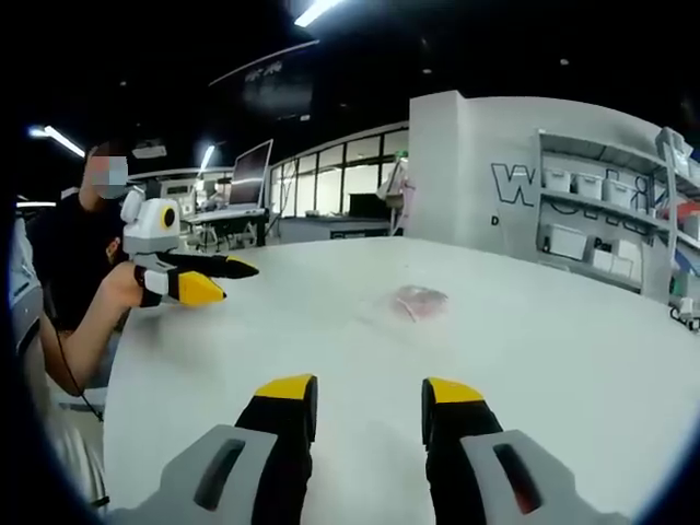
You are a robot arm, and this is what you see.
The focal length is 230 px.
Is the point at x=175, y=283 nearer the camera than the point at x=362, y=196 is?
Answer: yep
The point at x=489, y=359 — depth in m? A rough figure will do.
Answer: 0.2 m
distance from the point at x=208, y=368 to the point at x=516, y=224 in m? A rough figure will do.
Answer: 2.9 m
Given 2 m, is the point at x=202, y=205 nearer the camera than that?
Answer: nope
